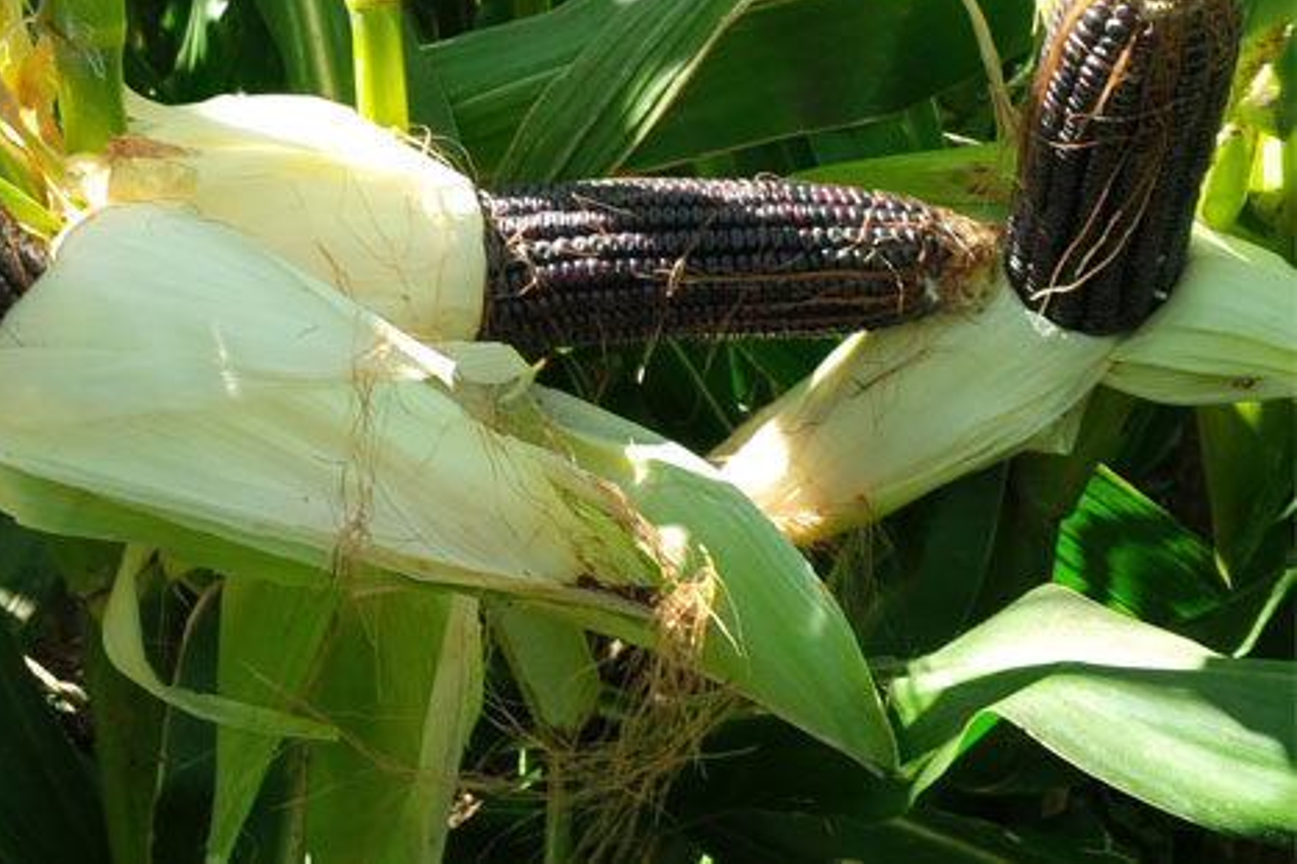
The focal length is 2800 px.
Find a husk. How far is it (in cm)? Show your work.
Position in the image: (273, 418)
Opposite edges: (6, 323), (656, 568)
Apparent size = sqrt((656 - 6)^2 + (568 - 323)^2) = 695 px
Actual size ≈ 16.9 cm
Depth = focal length * actual size / apparent size = 2800 * 16.9 / 695 = 68.1 cm
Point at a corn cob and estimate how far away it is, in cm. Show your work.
Position in the image: (717, 262)
Opposite edges: (490, 262), (990, 256)
Apparent size = sqrt((990 - 490)^2 + (262 - 256)^2) = 500 px
Actual size ≈ 13.5 cm
Depth = focal length * actual size / apparent size = 2800 * 13.5 / 500 = 75.6 cm
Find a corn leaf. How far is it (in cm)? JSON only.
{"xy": [770, 9], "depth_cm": 85.3}
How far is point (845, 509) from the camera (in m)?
0.795
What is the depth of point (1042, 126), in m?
0.754
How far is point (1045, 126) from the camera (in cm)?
75.3
